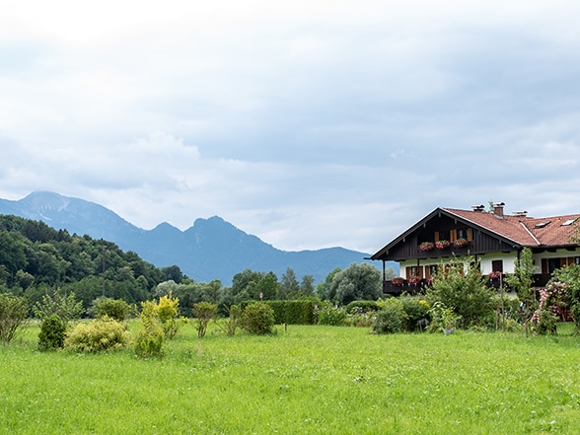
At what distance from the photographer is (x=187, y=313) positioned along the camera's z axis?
2605 inches

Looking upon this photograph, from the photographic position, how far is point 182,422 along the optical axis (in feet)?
31.7

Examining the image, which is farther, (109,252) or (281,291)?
(109,252)

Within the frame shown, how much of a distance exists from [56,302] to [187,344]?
23.5 ft

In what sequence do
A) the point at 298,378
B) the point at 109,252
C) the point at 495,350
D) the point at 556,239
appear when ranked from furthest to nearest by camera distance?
1. the point at 109,252
2. the point at 556,239
3. the point at 495,350
4. the point at 298,378

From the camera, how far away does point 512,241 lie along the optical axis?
121 ft

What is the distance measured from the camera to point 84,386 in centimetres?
1240

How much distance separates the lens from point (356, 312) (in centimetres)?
3847

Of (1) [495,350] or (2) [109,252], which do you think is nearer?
(1) [495,350]

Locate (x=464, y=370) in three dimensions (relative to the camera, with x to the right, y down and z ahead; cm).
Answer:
(391, 344, 1420)

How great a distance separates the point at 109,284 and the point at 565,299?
53.5 m

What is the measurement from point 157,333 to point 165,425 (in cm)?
835

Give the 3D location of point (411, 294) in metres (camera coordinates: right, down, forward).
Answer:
(7.89, 4.99, 41.39)

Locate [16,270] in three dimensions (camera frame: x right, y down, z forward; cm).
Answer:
(-2670, 530, 6613)

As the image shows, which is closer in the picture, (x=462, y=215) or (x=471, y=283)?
(x=471, y=283)

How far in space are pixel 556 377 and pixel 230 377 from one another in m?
6.74

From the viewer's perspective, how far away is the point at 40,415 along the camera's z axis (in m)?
10.1

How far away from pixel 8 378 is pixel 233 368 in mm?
4585

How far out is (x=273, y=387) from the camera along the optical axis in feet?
40.2

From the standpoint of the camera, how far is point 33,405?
35.1 ft

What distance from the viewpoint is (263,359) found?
16.9 m

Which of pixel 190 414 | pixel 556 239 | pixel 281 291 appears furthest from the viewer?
pixel 281 291

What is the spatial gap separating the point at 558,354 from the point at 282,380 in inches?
320
